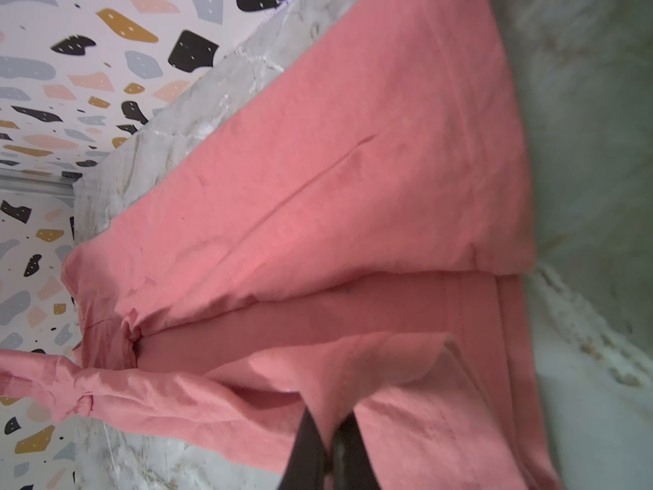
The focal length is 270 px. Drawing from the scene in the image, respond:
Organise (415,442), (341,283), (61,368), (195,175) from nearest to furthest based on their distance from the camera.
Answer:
1. (415,442)
2. (341,283)
3. (195,175)
4. (61,368)

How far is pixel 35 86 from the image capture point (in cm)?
29.6

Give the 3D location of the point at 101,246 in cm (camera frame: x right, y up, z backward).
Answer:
(-31.7, -0.1, -38.9)

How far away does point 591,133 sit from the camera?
0.093m

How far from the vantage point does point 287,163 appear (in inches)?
6.88

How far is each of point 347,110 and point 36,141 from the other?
524 mm

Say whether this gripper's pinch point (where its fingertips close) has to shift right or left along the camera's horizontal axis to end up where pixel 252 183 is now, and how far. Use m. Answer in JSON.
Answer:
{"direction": "left", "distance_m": 0.052}

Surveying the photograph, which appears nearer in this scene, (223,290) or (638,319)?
(638,319)

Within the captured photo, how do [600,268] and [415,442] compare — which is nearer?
[600,268]

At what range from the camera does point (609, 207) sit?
0.090 meters

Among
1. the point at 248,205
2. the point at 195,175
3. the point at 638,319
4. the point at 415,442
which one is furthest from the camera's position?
the point at 195,175

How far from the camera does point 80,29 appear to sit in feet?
0.754

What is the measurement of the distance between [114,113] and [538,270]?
1.512ft

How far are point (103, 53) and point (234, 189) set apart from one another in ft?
0.638

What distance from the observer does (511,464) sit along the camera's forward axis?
100 mm

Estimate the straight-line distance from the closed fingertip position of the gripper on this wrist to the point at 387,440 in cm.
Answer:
5.9

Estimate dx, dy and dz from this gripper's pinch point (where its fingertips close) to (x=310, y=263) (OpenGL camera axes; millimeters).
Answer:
(-9, 39, -65)

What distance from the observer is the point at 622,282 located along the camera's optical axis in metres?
0.088

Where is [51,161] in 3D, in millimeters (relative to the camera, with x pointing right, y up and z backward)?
(-485, 137, -486)

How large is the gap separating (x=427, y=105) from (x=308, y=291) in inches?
4.30

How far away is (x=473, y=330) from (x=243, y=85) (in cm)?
21.9

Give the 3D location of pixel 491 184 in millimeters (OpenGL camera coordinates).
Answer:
(64, 22, -106)

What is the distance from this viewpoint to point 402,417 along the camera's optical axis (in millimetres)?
124

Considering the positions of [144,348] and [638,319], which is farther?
[144,348]

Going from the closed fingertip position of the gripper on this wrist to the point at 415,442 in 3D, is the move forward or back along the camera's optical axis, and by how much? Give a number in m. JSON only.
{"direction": "forward", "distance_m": 0.028}

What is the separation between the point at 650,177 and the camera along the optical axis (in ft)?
0.278

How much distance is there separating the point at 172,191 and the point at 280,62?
0.149m
